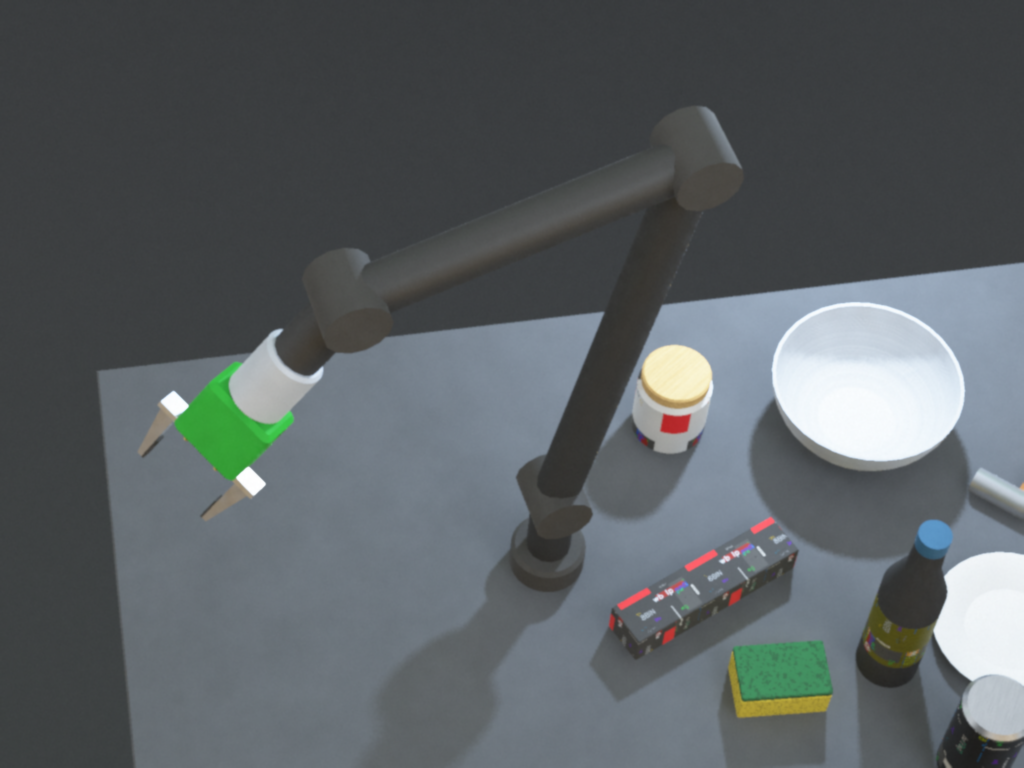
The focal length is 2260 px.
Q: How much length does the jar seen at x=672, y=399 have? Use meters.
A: Taking its longest dimension, the jar seen at x=672, y=399 measures about 0.11 meters.
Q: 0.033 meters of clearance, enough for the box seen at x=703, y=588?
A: No.
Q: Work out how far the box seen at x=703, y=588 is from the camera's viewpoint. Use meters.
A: Measured from the camera, the box seen at x=703, y=588 is 2.15 meters away.
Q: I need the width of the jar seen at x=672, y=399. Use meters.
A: The width of the jar seen at x=672, y=399 is 0.07 meters.
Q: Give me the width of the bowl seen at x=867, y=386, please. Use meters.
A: The bowl seen at x=867, y=386 has a width of 0.19 meters.
